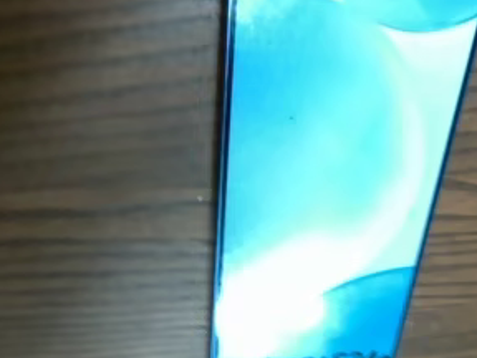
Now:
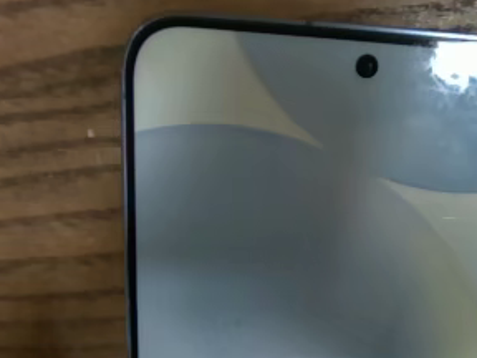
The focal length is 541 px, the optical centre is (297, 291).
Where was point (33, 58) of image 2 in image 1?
out of view
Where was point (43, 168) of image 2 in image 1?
[158, 17]
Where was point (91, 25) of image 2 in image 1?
out of view
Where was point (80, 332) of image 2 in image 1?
[177, 135]
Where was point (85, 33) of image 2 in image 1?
out of view
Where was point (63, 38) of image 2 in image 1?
out of view
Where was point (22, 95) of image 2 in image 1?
out of view
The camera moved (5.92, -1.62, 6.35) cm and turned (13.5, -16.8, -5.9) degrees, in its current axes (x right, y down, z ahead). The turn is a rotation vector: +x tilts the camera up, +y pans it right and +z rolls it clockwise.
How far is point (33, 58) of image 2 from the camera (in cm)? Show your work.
Same point in image 1: out of view, so can't triangulate
Depth by eye ≈ 9.1 cm
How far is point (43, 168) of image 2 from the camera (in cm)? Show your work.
Same point in image 1: (158, 17)
Lens distortion: small
Corrected for the turn = (158, 17) rotated by (-13.5, 16.8, 5.9) degrees = (344, 164)
Disparity in x = 344 - 43 = 301 px
Pixels from centre = 344 - 297 = 47 px
Depth = (focal length · move right - pixels from centre · move ahead) / disparity = (541 · 5.92 - 47 · 6.35) / 301 = (3202.72 - 298.45) / 301 = 2904.27 / 301 = 9.6 cm
